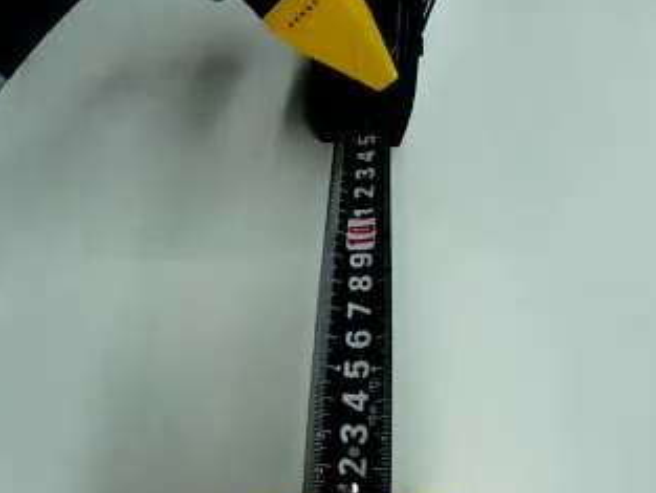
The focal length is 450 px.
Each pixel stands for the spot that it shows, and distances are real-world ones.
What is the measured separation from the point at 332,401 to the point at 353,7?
12.2 centimetres

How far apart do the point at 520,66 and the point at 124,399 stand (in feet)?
0.86

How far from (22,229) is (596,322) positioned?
10.57 inches

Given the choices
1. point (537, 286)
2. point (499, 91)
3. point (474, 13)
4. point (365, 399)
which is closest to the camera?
point (365, 399)

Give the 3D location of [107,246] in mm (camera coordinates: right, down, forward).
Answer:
(-97, -2, 179)

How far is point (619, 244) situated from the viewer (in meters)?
0.16

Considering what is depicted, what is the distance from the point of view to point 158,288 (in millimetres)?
166

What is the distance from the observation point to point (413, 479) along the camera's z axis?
0.401 ft

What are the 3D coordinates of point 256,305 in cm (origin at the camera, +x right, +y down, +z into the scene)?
(-2.6, 2.1, 15.9)

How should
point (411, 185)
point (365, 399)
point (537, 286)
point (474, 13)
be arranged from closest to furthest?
point (365, 399), point (537, 286), point (411, 185), point (474, 13)

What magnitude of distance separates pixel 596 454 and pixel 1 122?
39.5 centimetres

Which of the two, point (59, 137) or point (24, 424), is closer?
point (24, 424)

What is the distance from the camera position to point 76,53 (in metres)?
0.29

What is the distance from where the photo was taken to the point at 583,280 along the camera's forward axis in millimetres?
154

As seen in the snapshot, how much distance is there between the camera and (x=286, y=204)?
18.2 cm

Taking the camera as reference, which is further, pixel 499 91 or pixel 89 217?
pixel 499 91

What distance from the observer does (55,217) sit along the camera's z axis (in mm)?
193

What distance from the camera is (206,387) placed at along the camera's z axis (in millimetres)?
143

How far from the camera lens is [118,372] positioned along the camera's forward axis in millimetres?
148

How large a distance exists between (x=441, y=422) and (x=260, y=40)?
0.24 meters

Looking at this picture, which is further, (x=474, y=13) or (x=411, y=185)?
(x=474, y=13)

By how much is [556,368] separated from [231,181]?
152mm

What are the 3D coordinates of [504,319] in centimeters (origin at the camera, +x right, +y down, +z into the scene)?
(6.3, 2.6, 14.8)
